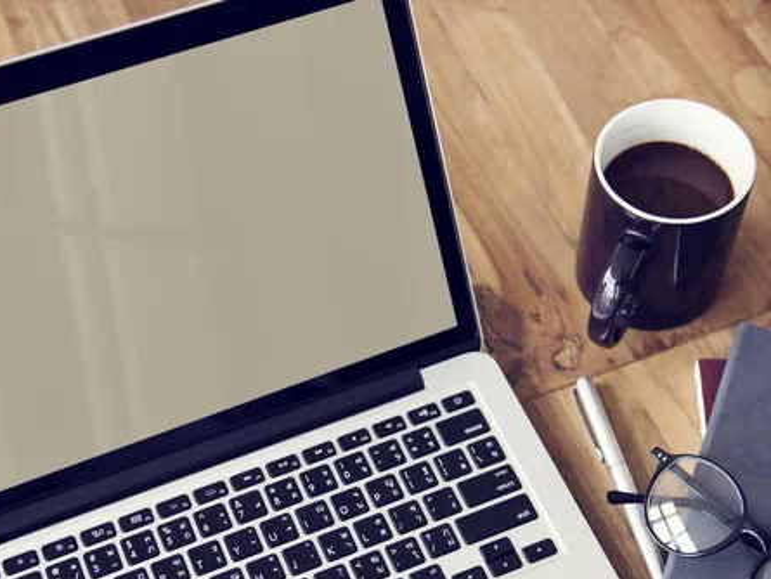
> How long does the black coffee mug measure from end to end? Roughly is fine. Reply in plain English.
The object referred to as the black coffee mug is roughly 0.13 meters long.
> Need to know how long the shift key at [496, 519] is before moving on. Roughly is fine. Reply in plain English.
In the real world, the longest dimension of the shift key at [496, 519] is about 0.04 meters.
> How much jaw opening does the black coffee mug require? Roughly is fine. Reply in plain English.
To fit around the black coffee mug, the fingers should spread 0.07 meters.
